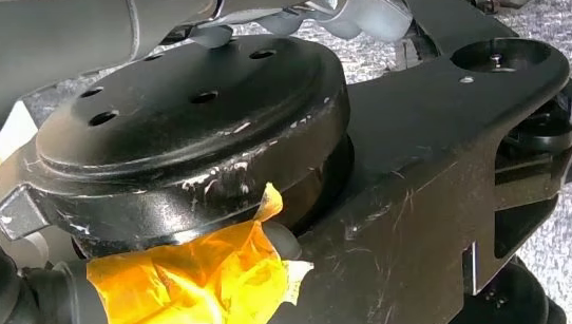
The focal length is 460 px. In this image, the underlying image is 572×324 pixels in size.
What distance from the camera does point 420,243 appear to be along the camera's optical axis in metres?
0.185

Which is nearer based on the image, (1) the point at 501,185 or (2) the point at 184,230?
(2) the point at 184,230

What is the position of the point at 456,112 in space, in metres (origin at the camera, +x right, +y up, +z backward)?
(0.077, 0.022, -0.204)

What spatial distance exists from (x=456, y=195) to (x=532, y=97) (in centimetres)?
6.3

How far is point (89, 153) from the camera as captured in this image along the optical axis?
0.451 feet

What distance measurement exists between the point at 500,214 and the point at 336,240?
4.88 inches

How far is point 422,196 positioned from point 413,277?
0.038 meters

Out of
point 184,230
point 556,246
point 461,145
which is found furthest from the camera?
point 556,246

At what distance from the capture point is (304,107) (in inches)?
5.65

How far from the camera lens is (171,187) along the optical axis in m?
0.125

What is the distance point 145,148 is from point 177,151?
0.036 feet

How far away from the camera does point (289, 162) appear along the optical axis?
0.455ft

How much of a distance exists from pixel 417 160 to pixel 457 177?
2.3 centimetres

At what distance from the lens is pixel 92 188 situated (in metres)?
0.130

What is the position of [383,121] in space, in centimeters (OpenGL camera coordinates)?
(4.4, 1.8, -20.5)

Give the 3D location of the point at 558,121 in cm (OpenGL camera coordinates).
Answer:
(14.0, 2.1, -23.2)

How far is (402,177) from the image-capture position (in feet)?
0.558

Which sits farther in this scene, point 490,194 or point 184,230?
point 490,194

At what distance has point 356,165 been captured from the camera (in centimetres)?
17.7

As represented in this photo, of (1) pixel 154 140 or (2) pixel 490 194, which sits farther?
(2) pixel 490 194

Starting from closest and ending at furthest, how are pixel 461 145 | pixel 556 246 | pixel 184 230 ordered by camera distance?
pixel 184 230 < pixel 461 145 < pixel 556 246

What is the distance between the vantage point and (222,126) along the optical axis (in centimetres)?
13.4

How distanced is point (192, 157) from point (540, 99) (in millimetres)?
168
